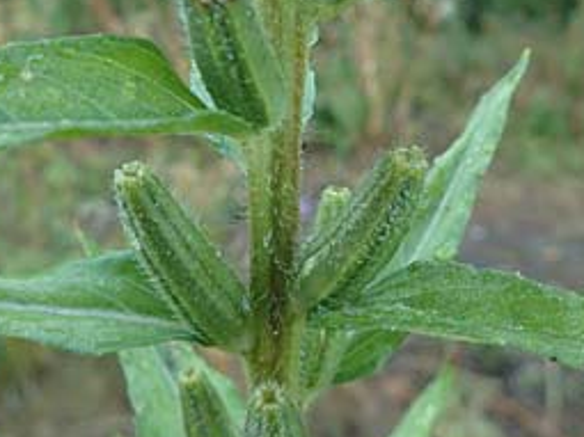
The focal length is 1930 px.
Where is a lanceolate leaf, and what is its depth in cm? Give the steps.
Location: (459, 177)
Edge pixels: (390, 273), (525, 53)
Size in the image = √((525 - 390)² + (273 - 53)²) = 258 px
Physical size ≈ 2.8 cm
Distance from the camera = focal length · physical size / size in the image = 1930 · 2.8 / 258 = 20.9 cm
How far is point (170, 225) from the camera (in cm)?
17.8
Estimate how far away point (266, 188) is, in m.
0.181
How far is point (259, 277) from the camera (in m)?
0.183
